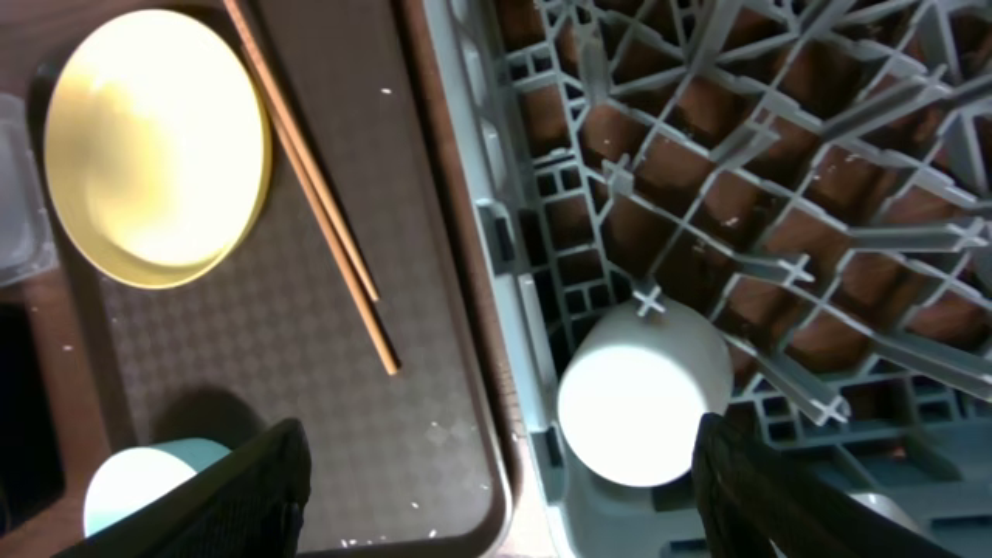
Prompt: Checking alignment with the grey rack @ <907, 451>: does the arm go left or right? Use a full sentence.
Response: The side of the gripper that the grey rack @ <907, 451> is on is the right.

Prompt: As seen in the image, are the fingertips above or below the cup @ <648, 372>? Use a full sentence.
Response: In the image, the fingertips are below the cup @ <648, 372>.

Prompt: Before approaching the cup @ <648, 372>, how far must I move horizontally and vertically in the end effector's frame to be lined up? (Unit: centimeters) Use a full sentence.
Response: To line the gripper up with the cup @ <648, 372> in its own frame, it should move 5.7 cm right and 3.8 cm down.

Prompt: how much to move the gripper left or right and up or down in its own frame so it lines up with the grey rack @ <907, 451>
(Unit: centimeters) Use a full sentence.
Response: The in-plane displacement from the gripper axis to the grey rack @ <907, 451> amounts to 20.2 cm right and 10.7 cm down.

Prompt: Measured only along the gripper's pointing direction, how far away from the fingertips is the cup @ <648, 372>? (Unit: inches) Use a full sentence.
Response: Projected onto the approach axis, the distance from the fingertips to the cup @ <648, 372> comes to 3.2 in.

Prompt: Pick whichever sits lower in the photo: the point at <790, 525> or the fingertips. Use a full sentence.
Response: The point at <790, 525> is lower in the photo.

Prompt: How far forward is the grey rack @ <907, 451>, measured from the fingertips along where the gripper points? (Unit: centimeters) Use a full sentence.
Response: The forward offset of the grey rack @ <907, 451> from the gripper's fingertips along the gripper's axis is 11.5 cm.

